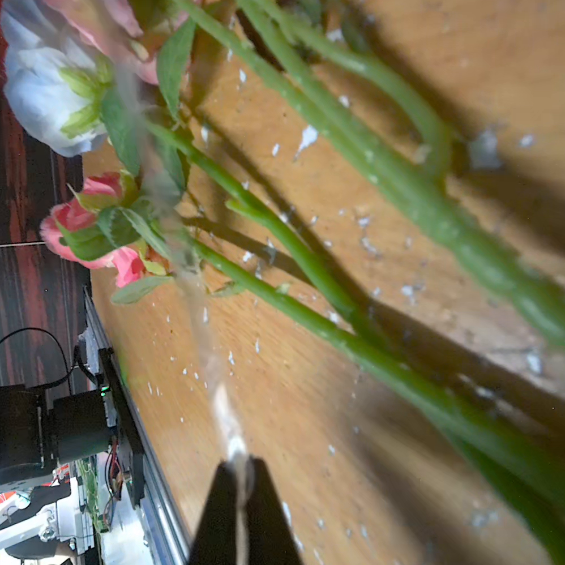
Prompt: If the jaws kept going straight ahead, would they pass within 28 millimetres of the green leaf at pixel x=137, y=290?
Response: Nope

Prompt: How far should the end effector advance along its axis to be level with the green leaf at pixel x=137, y=290, in millimeters?
Response: 112

